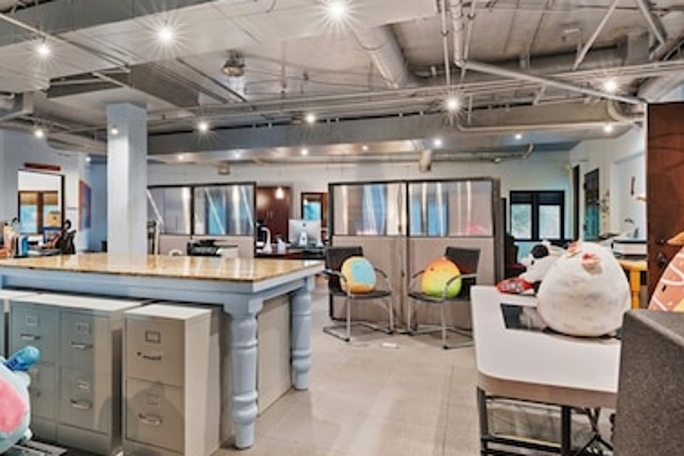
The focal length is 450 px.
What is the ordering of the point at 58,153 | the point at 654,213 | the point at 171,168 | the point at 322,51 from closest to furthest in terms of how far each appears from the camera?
1. the point at 654,213
2. the point at 322,51
3. the point at 58,153
4. the point at 171,168

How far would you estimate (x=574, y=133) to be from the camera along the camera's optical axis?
668cm

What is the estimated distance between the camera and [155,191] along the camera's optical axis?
7.80 meters

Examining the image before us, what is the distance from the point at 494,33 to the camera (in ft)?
14.4

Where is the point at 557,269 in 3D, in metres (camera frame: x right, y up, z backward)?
(0.93, -0.17, -2.04)

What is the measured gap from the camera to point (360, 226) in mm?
6195

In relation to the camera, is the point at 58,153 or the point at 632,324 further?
the point at 58,153

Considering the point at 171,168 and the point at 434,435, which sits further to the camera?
the point at 171,168

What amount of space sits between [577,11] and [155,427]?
4525mm

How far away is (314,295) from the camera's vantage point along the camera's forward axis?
813cm

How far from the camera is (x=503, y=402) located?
3.59m

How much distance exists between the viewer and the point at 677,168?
3.80 meters

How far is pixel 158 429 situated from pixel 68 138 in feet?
22.4

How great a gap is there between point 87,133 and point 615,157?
8.58 metres

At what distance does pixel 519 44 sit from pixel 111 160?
4.89 meters

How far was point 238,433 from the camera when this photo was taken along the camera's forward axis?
9.06 feet

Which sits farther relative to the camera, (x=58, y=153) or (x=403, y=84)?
(x=58, y=153)

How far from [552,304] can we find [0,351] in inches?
128

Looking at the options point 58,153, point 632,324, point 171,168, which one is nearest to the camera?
point 632,324

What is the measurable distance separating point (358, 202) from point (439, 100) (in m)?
1.74

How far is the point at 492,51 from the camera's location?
489 centimetres

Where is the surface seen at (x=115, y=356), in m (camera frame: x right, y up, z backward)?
(-1.37, -0.76, -2.64)

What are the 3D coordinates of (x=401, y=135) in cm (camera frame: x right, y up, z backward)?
(87, 141, -676)
